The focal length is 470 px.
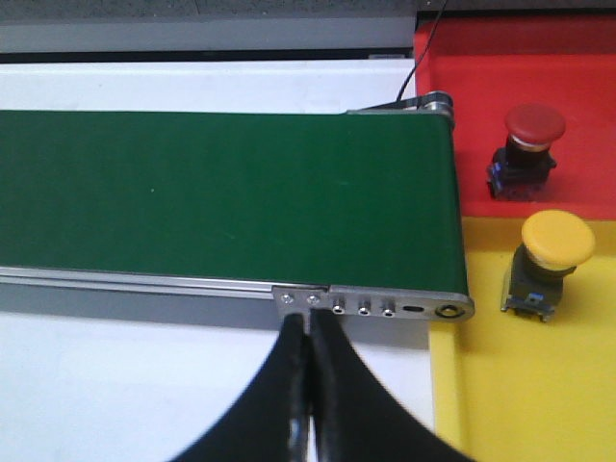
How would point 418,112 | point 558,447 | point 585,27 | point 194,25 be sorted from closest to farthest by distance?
point 558,447
point 418,112
point 585,27
point 194,25

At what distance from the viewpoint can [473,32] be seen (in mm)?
479

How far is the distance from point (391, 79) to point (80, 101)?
33.6 cm

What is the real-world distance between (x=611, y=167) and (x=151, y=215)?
1.194 feet

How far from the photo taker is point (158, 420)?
30.6 cm

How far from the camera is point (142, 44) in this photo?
0.549 meters

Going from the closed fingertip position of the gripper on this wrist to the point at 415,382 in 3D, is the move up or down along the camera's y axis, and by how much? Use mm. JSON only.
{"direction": "down", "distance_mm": 72}

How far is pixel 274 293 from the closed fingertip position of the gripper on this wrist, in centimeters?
16.8

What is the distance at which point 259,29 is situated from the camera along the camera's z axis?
1.686ft

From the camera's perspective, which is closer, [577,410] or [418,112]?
[577,410]

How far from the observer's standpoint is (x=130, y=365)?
330 millimetres

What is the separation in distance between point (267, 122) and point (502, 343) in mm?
228

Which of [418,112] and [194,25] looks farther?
[194,25]

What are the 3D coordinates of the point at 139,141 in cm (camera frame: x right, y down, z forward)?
(-12.6, -5.9, 36.3)

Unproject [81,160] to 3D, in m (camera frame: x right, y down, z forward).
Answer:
(-0.167, -0.044, 0.356)

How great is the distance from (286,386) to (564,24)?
506mm

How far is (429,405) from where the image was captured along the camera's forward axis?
0.967ft

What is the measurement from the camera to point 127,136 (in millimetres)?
368

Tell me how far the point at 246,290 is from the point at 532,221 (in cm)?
17.2

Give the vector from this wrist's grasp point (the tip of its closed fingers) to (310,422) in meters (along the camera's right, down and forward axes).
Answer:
(-0.002, 0.006, -0.026)

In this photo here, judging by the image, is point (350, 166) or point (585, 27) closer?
point (350, 166)

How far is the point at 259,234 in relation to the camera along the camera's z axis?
0.985 ft

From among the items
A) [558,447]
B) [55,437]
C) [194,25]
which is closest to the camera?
[558,447]

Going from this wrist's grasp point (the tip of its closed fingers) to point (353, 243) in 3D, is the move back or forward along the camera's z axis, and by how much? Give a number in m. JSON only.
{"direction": "forward", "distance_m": 0.173}

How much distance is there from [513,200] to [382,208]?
5.06 inches

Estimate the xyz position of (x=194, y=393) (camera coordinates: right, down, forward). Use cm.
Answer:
(-7.3, 11.4, 31.5)

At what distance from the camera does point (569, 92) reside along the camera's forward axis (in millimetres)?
451
